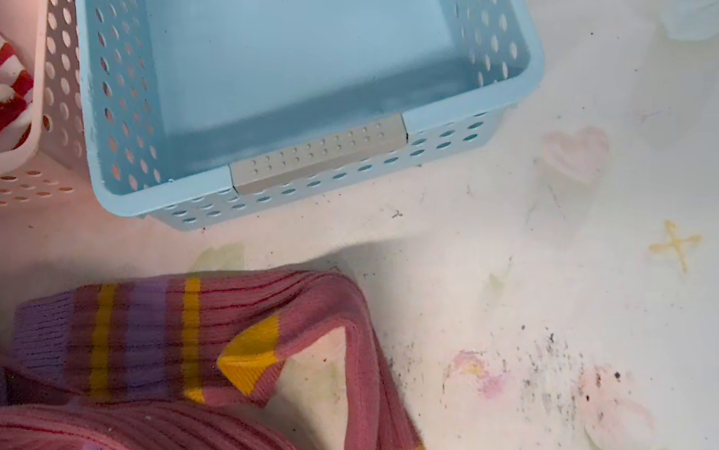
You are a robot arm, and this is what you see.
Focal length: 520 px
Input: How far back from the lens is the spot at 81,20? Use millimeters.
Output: 249 mm or so.
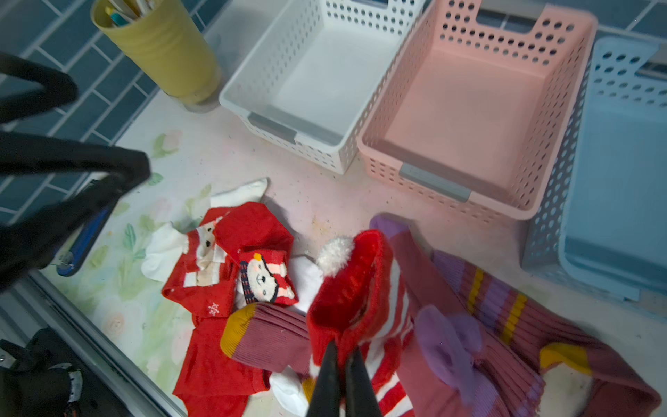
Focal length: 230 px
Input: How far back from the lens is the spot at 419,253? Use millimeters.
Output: 300 mm or so.
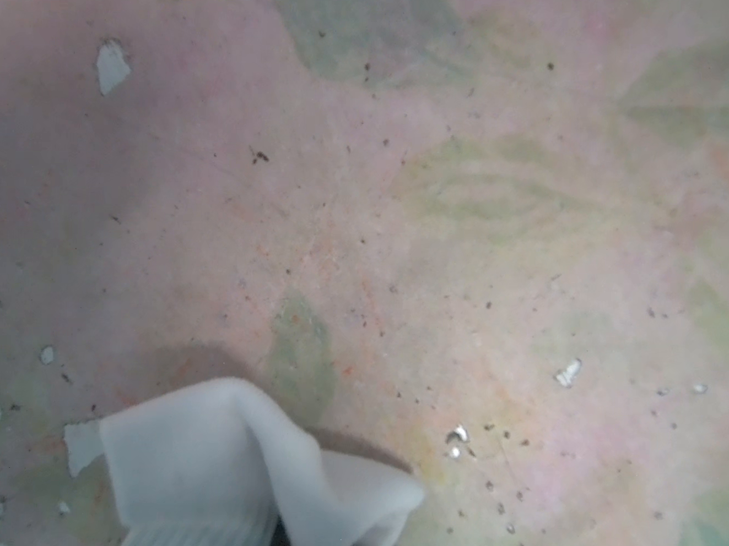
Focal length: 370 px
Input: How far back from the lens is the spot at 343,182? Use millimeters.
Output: 94 mm or so.
